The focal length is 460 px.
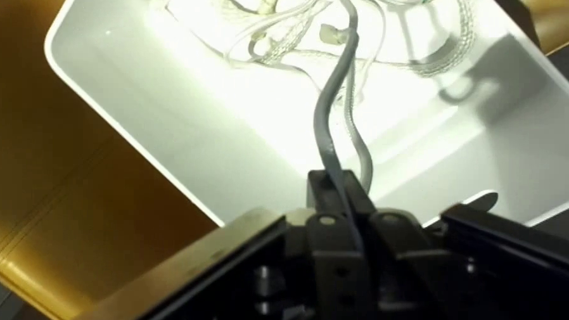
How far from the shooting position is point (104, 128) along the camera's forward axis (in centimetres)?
47.8

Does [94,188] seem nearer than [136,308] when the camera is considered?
No

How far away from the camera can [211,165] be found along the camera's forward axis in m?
0.471

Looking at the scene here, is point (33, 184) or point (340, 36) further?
point (340, 36)

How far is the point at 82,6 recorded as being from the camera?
0.404m

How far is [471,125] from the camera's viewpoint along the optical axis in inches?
19.27

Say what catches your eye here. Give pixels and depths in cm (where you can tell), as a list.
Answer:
- thin white rope (335, 90)
- white plastic bin (147, 109): 45.3 cm

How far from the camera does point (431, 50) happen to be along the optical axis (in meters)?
0.470

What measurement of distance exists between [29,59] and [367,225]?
43.9cm

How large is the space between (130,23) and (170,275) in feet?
1.455

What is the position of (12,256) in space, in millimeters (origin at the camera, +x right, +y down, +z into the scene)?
(-231, 82, 381)

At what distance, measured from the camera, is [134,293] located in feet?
0.307

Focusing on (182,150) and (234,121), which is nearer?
(182,150)

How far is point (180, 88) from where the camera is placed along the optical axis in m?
0.500

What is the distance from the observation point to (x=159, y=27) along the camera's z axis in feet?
1.687

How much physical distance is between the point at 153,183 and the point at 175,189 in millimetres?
26

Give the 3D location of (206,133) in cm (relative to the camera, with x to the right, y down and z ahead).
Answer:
(-8.4, -2.8, 49.1)

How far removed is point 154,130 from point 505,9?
0.351 m
